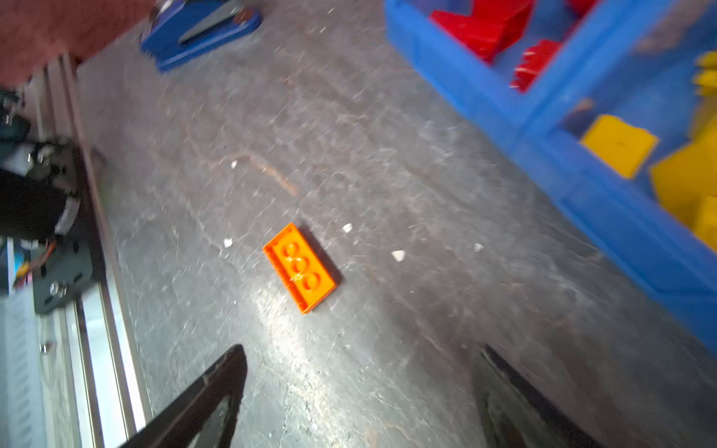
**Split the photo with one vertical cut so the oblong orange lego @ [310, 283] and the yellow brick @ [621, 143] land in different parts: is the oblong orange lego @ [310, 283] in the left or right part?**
Left.

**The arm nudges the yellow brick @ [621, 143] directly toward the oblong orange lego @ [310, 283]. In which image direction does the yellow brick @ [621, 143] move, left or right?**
Left.

